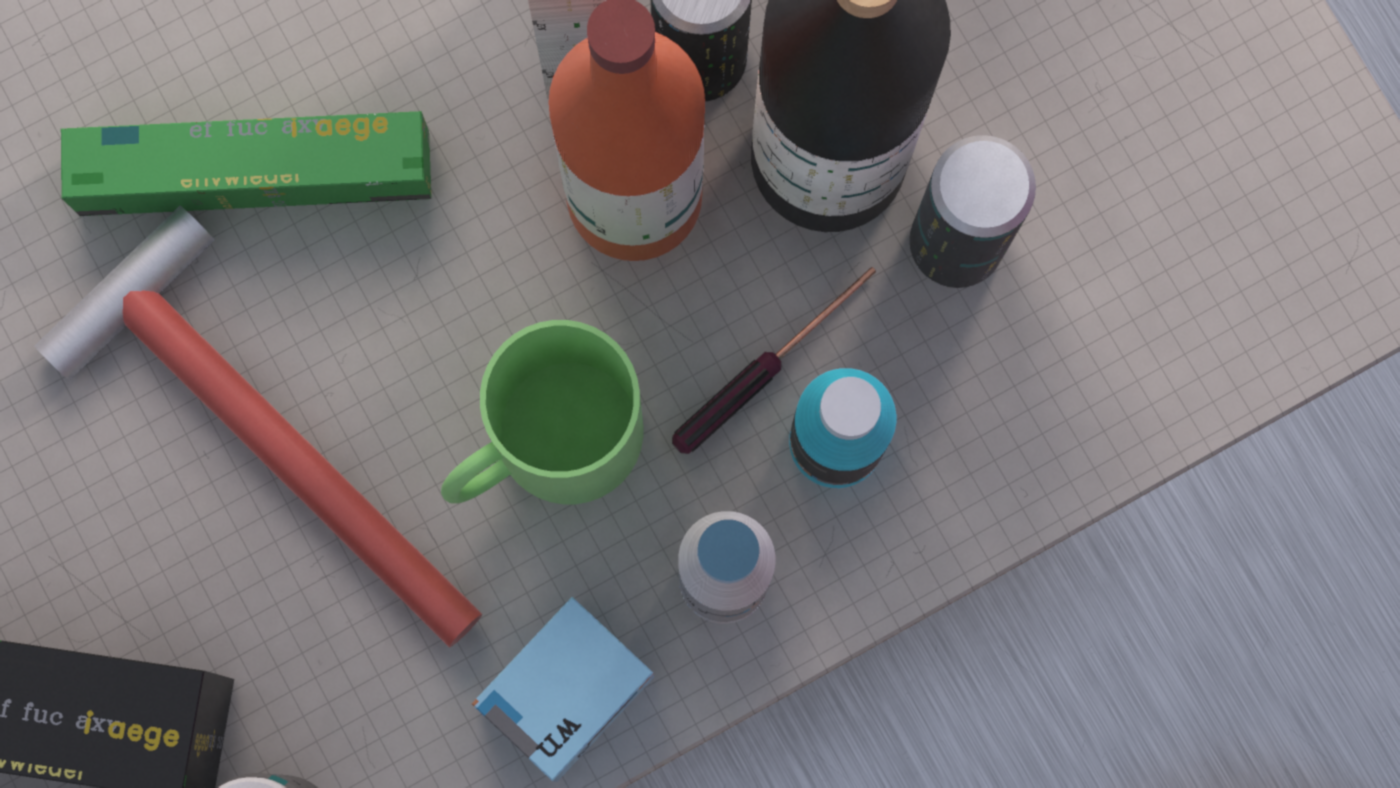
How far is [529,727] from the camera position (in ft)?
4.278

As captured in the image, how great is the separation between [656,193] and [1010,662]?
3.018 ft

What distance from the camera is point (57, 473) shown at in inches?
54.07

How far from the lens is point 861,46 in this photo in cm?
113.1

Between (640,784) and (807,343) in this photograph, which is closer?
(807,343)

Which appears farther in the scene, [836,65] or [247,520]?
[247,520]

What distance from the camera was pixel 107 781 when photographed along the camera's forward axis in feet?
4.136

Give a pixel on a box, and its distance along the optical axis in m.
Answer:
[246, 163], 1.358 m

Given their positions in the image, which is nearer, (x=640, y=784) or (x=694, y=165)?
(x=694, y=165)

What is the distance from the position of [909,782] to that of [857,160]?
0.922 meters

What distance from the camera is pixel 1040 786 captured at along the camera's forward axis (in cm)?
205.1

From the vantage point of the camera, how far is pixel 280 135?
53.58 inches

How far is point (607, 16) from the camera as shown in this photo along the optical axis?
1105mm

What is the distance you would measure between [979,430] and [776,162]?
196 mm

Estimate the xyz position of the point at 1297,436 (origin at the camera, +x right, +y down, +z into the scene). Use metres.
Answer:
(0.500, 0.036, 2.099)

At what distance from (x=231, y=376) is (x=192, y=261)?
0.073 meters

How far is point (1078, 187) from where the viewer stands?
1.403 meters

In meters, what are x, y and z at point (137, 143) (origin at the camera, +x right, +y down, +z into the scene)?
(-0.305, -0.136, 1.360)
